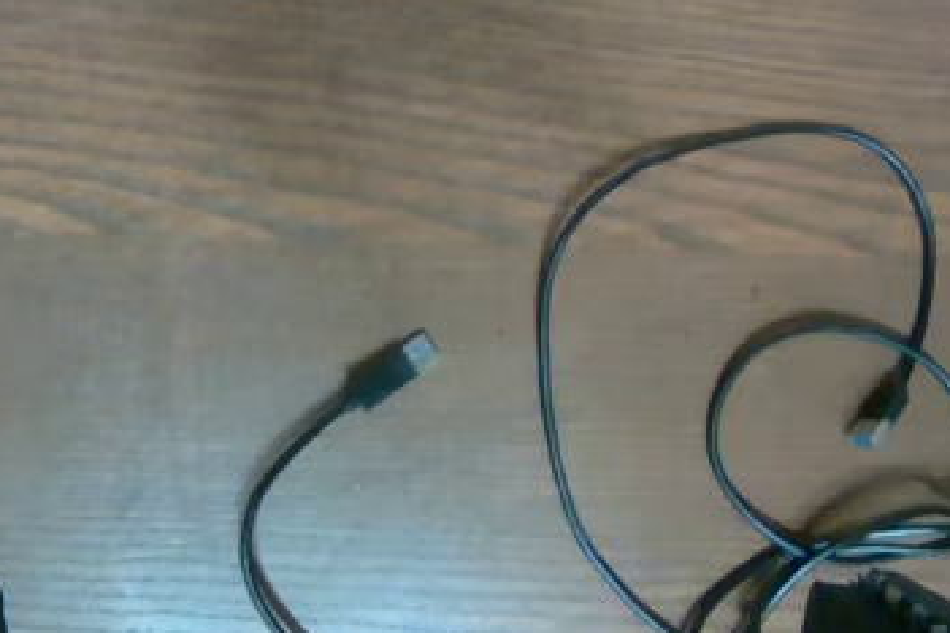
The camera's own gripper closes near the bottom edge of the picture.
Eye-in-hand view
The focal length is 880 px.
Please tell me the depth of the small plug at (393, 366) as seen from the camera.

Close to 369 mm.

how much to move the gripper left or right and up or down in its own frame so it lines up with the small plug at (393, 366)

Move 7 mm to the left and 111 mm down.

